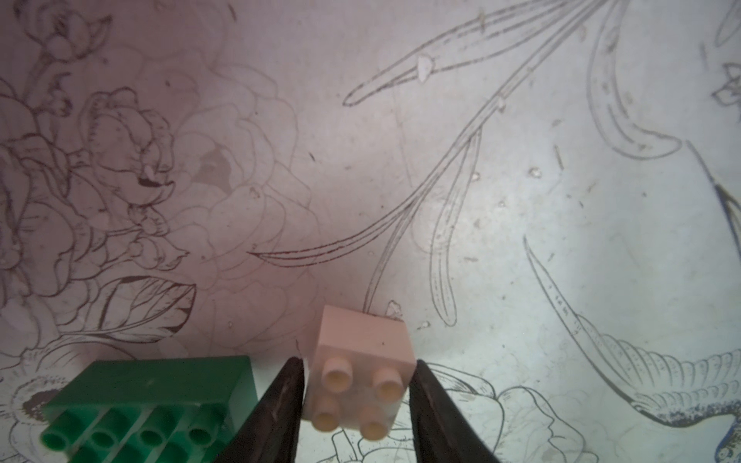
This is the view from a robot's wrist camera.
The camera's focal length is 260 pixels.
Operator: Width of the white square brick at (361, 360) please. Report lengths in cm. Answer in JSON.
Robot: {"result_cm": 3.1}
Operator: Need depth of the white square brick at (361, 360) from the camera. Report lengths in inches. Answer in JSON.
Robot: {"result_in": 3.2}
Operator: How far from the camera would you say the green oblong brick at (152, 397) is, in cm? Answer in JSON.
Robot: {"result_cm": 8.9}
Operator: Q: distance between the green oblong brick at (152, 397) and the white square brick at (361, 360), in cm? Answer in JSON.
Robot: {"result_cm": 7.3}
